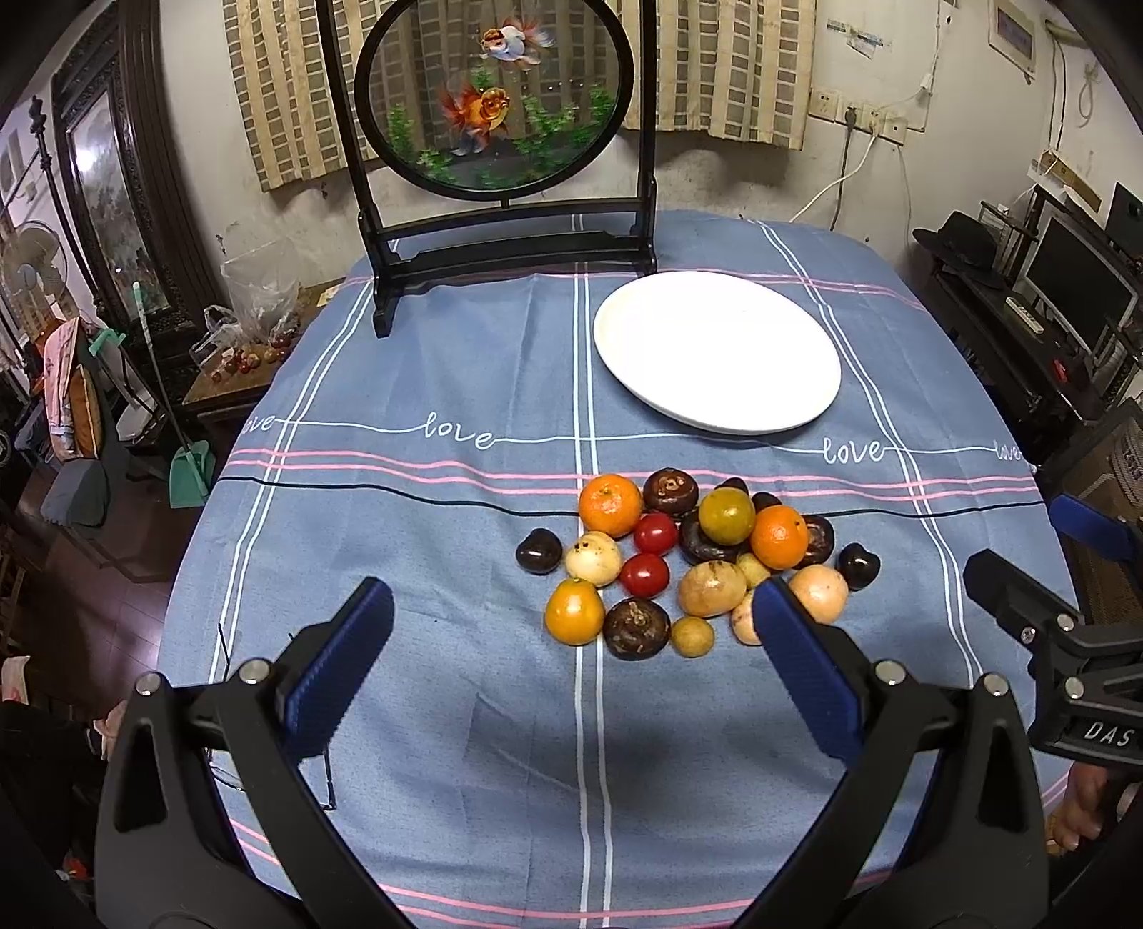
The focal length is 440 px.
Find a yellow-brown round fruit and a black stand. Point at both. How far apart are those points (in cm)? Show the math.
Yellow-brown round fruit: pixel (573, 614), depth ≈ 25.6 cm
Black stand: pixel (398, 275), depth ≈ 51.6 cm
Difference in the image plane ≈ 40.4 cm
Depth difference = 51.6 - 25.6 = 26.0 cm
Distance = √(difference in the image plane² + depth difference²) = √(40.4² + 26.0²) = 48.0 cm
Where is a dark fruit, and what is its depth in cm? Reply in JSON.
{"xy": [636, 627], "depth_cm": 25.8}
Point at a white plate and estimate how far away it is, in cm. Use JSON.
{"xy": [712, 349], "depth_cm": 43.7}
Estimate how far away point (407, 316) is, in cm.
50.8
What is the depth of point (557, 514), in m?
0.335
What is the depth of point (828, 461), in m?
0.351
